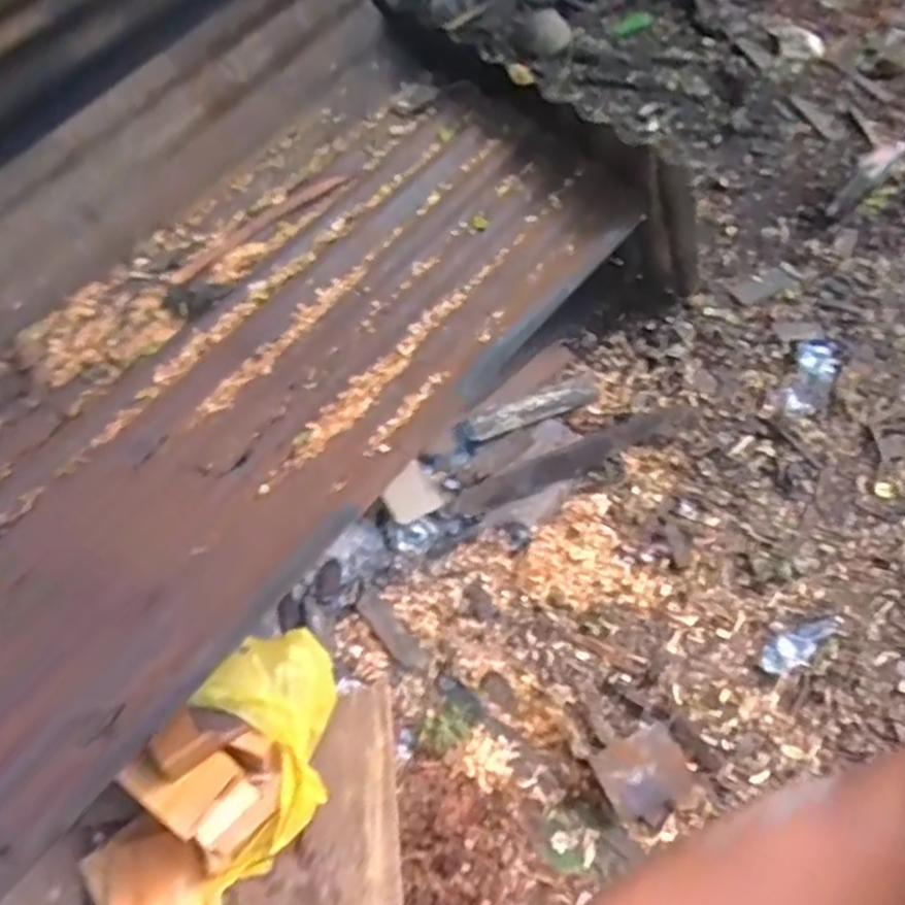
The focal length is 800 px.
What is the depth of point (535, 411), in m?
1.605
